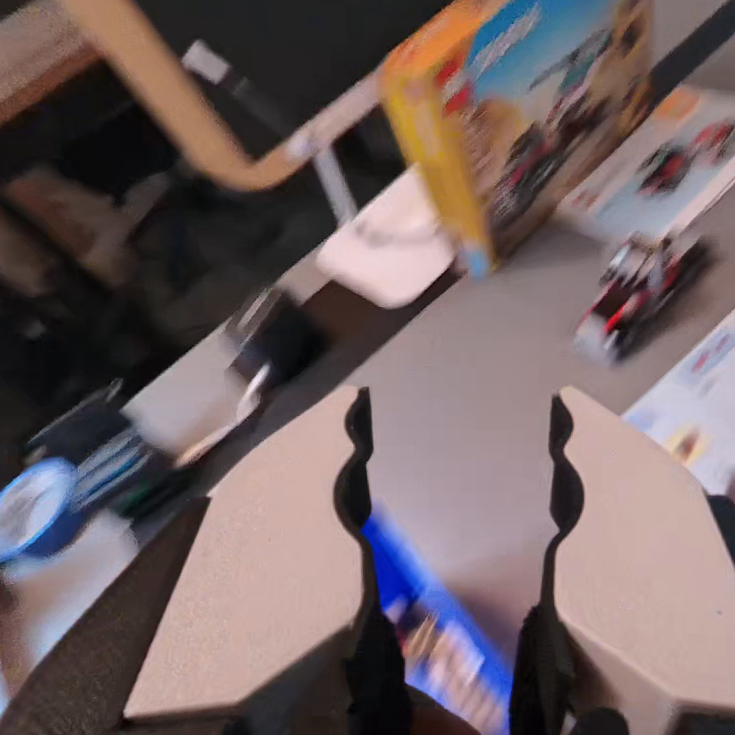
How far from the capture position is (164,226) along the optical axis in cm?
243.2

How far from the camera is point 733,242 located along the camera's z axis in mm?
430

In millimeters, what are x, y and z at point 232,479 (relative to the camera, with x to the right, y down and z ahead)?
(-23, 20, 100)

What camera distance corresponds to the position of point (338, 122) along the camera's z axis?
475mm

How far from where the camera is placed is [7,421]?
205.1 cm

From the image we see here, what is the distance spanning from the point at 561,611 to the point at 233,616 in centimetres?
4.3

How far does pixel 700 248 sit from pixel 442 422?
0.254m

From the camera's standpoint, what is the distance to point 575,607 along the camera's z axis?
0.214 feet

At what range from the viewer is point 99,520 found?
54.5 centimetres

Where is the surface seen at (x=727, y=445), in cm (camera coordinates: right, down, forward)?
(24.4, 5.3, 32.9)

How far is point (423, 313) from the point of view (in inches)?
21.02

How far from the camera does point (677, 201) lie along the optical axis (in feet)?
1.577

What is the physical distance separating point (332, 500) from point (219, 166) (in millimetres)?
420

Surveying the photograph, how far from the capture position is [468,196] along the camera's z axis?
46.9 centimetres

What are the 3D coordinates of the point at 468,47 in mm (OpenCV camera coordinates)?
(76, -222, 409)

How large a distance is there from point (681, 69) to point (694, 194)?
0.720ft
